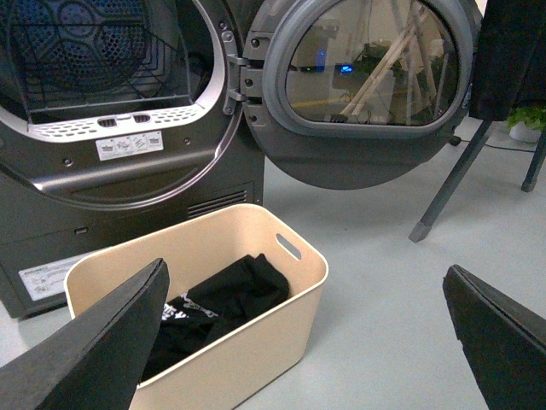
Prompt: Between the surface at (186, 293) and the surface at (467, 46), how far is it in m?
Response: ~0.805 metres

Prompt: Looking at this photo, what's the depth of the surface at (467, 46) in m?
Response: ~0.752 metres

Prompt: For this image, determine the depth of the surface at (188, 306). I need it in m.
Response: ~0.640 metres

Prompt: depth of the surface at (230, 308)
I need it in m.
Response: ~0.626 metres

